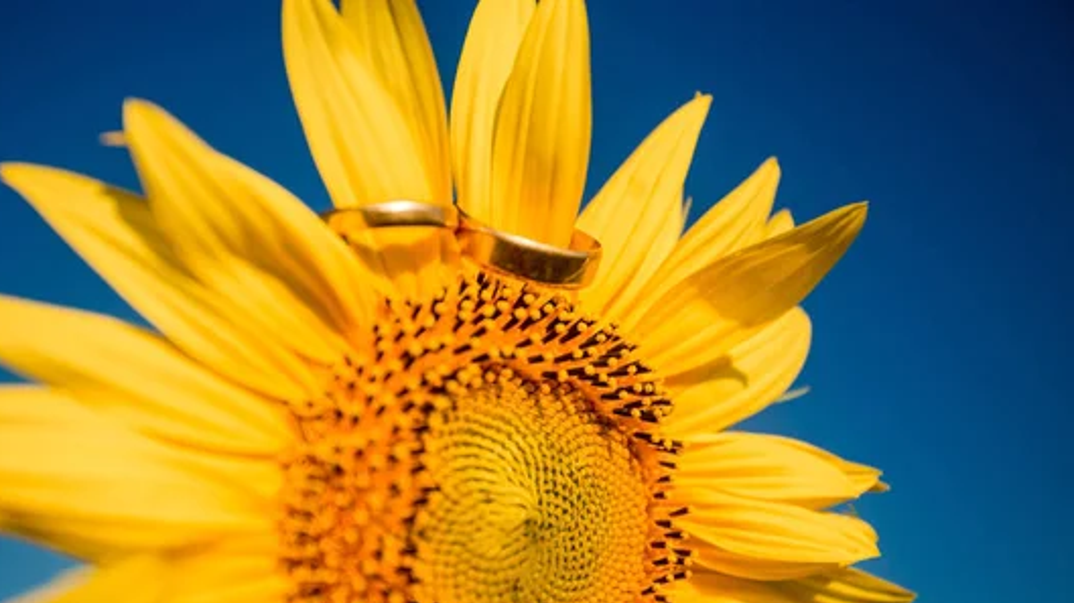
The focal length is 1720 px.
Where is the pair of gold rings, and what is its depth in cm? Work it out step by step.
Pixel: (480, 240)
Edge pixels: (325, 212), (595, 269)
Size in pixels = sqrt((595 - 325)**2 + (269 - 212)**2) = 276 px
True size ~ 4.3 cm
Depth = focal length * true size / size in pixels = 1720 * 4.3 / 276 = 26.8 cm
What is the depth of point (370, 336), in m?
0.26
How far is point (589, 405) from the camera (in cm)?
28.7
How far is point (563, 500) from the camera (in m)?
0.28
